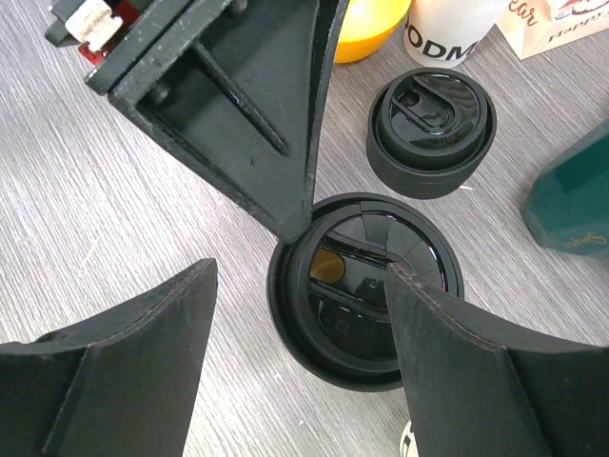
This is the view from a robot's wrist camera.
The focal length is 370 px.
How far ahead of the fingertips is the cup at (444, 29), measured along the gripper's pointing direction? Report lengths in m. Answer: 0.217 m
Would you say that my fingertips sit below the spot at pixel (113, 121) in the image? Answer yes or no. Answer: Yes
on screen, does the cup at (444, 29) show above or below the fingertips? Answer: Above
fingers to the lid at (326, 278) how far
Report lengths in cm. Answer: 1.8 cm
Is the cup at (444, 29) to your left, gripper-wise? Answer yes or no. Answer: No
